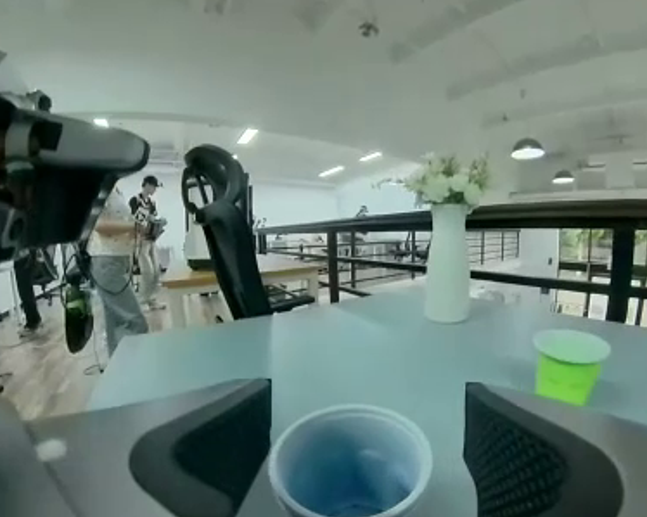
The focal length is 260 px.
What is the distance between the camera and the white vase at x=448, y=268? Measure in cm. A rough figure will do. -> roughly 47 centimetres
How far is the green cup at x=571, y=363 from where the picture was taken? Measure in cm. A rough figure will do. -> roughly 15 centimetres
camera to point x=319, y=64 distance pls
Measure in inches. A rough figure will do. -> roughly 125 inches
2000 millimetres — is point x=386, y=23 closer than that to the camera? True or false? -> false
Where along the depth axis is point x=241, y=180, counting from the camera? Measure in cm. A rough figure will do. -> roughly 61 centimetres
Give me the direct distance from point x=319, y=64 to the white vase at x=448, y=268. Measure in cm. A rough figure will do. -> roughly 386 centimetres
